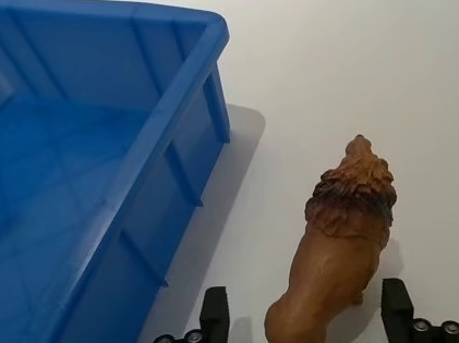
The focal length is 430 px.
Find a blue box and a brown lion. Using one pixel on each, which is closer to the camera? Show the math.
Blue box: pixel (87, 121), depth ~ 27.7 cm
Brown lion: pixel (349, 217), depth ~ 16.3 cm
Depths: 16.3 < 27.7
Answer: brown lion
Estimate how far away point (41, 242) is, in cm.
22.6
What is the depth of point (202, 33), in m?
0.22
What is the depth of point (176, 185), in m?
0.21
